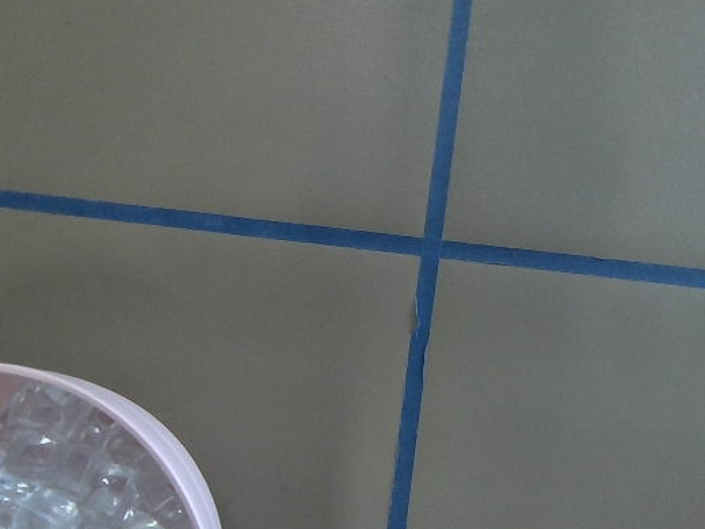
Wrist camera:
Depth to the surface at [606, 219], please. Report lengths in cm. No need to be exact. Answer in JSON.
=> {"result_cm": 33}
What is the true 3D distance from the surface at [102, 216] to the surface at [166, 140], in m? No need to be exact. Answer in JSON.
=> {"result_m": 0.06}
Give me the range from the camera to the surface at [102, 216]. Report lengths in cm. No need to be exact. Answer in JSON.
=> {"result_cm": 36}
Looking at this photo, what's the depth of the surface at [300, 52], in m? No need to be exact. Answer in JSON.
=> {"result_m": 0.35}
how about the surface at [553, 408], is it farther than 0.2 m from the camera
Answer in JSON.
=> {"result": true}
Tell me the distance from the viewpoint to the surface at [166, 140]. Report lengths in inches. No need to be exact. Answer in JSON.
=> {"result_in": 14}
